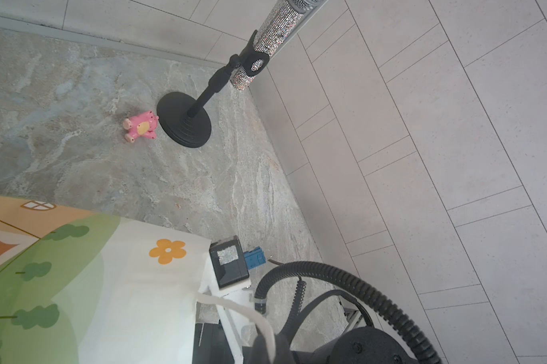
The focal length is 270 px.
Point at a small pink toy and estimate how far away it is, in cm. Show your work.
Location: (141, 124)
Edge pixels: (127, 129), (157, 123)
Size in the image = √((157 - 127)² + (129 - 123)²) = 31 px
True size ≈ 4.9 cm
Depth = focal length × true size / size in the image = 270 × 4.9 / 31 = 42.7 cm
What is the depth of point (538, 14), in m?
0.45
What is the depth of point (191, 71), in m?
0.62
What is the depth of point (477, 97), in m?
0.52
